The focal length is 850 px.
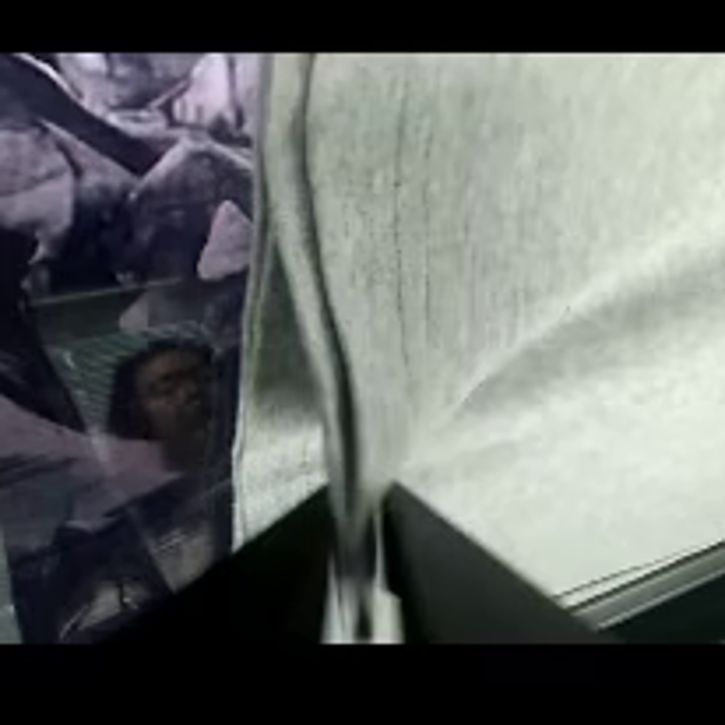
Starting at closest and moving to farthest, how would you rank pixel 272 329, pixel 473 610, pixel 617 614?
pixel 473 610, pixel 272 329, pixel 617 614

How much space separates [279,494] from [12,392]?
9.2 cm

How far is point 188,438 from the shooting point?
219 millimetres

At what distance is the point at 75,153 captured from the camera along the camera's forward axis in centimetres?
15.6

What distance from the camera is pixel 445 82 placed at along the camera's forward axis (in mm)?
183

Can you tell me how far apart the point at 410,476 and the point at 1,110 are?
0.571ft

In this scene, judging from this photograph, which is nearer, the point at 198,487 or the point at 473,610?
the point at 473,610

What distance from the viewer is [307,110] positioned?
0.17 meters

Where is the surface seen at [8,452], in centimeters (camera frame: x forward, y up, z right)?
(19.4, -2.1, -8.2)

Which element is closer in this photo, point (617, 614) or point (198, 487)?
point (198, 487)

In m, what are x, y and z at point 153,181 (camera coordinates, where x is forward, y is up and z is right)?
(0.167, 0.036, -0.042)

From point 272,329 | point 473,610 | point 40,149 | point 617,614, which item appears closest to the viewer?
point 473,610

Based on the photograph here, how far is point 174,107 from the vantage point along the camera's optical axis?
0.16 meters

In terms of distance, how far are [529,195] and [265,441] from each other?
3.79 inches

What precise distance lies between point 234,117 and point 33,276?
51 millimetres

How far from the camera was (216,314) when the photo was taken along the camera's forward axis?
0.645 feet

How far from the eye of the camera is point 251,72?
16.1 centimetres

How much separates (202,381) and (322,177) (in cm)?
5.9

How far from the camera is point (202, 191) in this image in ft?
0.57

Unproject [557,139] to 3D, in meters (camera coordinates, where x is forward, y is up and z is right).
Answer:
(0.207, 0.055, 0.048)

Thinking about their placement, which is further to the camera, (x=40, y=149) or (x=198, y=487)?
(x=198, y=487)

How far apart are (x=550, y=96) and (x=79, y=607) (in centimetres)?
19.0

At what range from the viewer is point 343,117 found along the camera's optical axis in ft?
0.58
